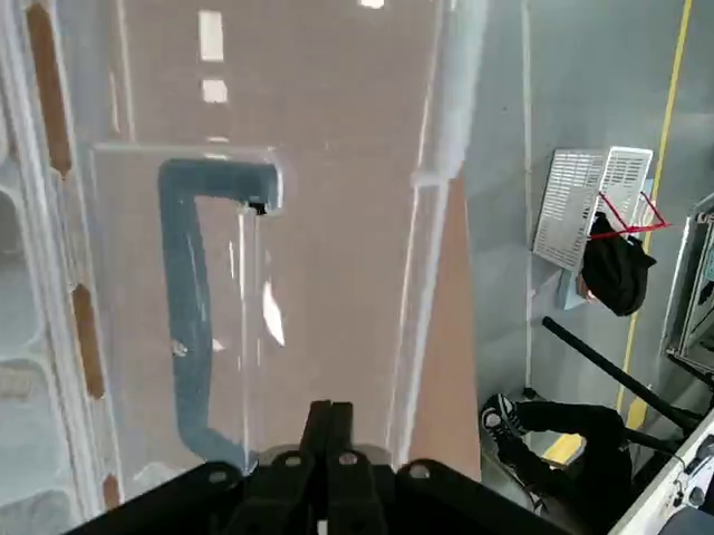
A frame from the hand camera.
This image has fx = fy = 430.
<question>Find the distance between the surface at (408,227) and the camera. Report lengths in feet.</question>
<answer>1.0 feet.</answer>
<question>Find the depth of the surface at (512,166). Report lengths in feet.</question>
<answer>It's 5.0 feet away.</answer>
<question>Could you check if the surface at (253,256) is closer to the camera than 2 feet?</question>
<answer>Yep</answer>
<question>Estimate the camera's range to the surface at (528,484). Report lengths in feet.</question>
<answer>Around 5.8 feet.</answer>
